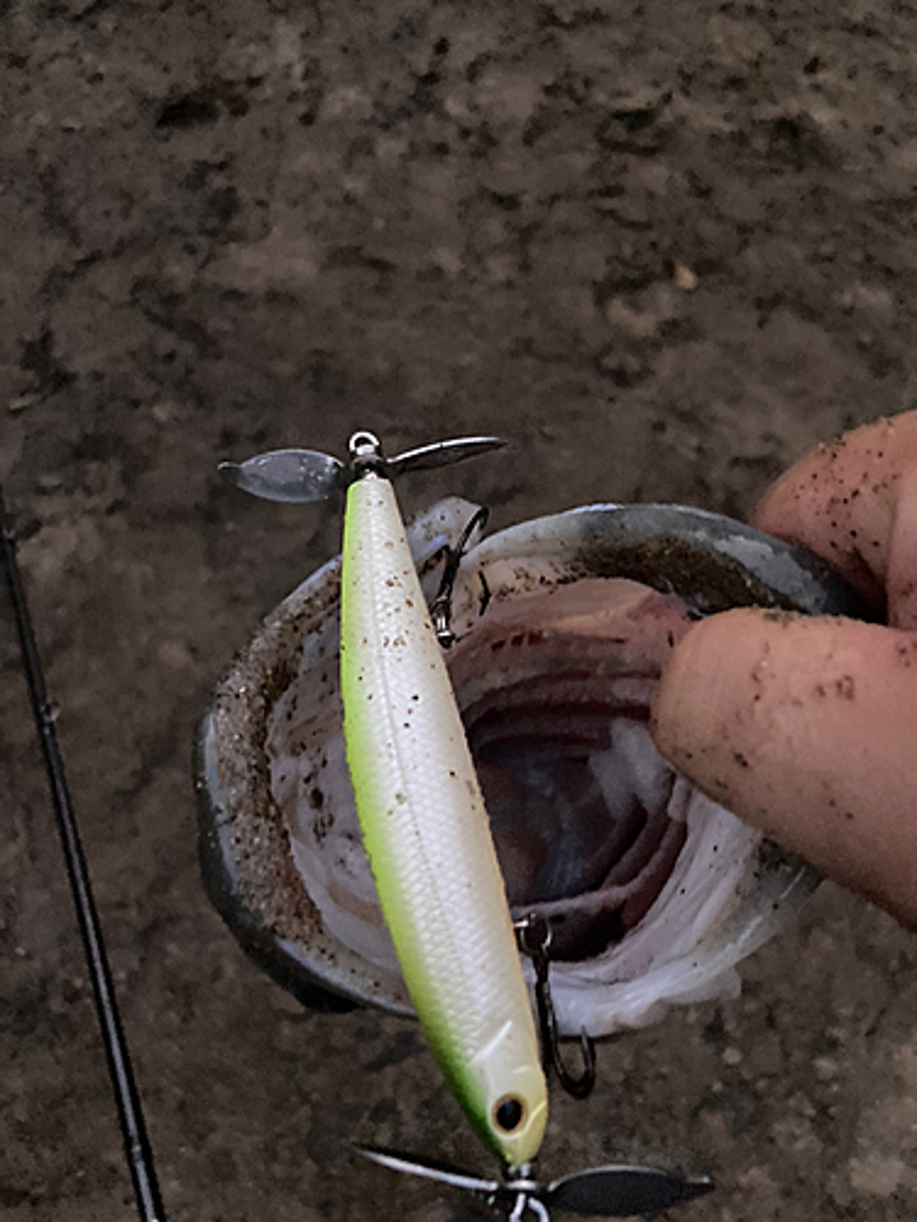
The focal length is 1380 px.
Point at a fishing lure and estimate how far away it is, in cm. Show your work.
Pixel: (441, 844)
Opposite edges: (324, 455), (544, 1211)
Apparent size = √((544 - 324)² + (1211 - 455)²) = 787 px
Physical size ≈ 8.6 cm
Depth = focal length · physical size / apparent size = 1380 · 8.6 / 787 = 15.1 cm
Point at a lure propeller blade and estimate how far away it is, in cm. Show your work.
Pixel: (287, 475)
Opposite edges: (221, 472), (343, 477)
Apparent size = √((343 - 221)² + (477 - 472)²) = 122 px
Physical size ≈ 1.6 cm
Depth = focal length · physical size / apparent size = 1380 · 1.6 / 122 = 18.1 cm
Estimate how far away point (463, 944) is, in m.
0.15
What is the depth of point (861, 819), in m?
0.14
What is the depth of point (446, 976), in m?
0.15
